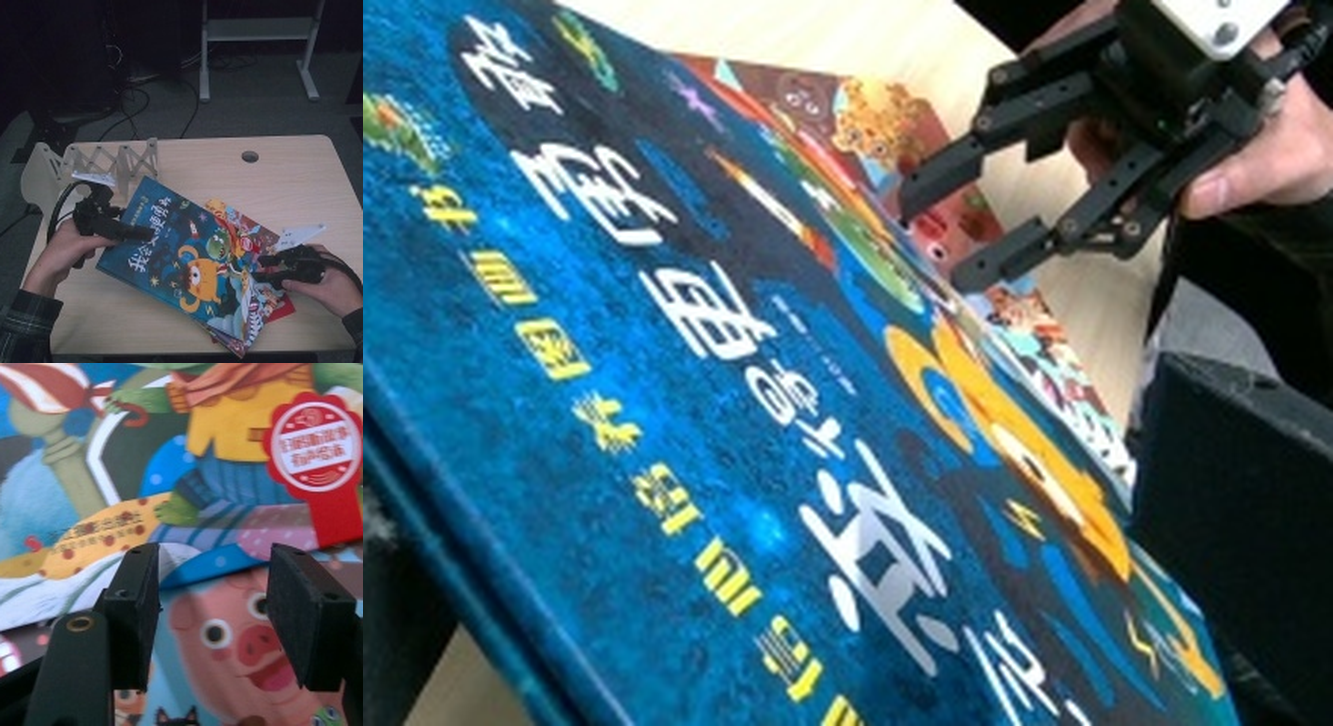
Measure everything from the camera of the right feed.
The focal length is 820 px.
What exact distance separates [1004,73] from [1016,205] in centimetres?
13.7

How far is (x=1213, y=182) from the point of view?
1.059ft

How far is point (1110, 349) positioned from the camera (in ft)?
1.48

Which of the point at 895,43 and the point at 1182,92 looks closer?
the point at 1182,92

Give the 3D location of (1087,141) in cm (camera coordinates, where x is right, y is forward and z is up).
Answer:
(10.1, 36.3, 9.5)

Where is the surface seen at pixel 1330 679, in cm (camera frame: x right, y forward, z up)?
(4.3, 7.9, -2.8)

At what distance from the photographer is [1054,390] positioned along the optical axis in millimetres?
346

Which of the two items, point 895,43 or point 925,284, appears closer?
point 925,284

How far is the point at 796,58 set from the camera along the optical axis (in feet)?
1.43

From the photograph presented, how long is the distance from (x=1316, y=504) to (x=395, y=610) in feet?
0.27

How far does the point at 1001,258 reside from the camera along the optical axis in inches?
12.53

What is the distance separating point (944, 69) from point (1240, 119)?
9.13 inches

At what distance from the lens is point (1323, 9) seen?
1.021ft

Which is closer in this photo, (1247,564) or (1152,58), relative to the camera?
(1247,564)

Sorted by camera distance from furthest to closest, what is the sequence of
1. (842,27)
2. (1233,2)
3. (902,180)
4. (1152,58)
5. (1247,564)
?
1. (842,27)
2. (902,180)
3. (1152,58)
4. (1233,2)
5. (1247,564)

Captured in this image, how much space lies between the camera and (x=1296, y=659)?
8.3 cm

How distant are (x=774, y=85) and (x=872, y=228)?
10.2 cm

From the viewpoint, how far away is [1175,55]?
29.9 centimetres

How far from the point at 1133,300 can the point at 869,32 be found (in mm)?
220

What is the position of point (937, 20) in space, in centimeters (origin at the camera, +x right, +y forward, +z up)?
(5.7, 54.2, 22.5)

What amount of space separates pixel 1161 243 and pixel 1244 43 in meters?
0.28

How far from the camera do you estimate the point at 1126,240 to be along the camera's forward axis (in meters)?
0.32

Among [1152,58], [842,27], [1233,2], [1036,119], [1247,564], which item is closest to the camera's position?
[1247,564]
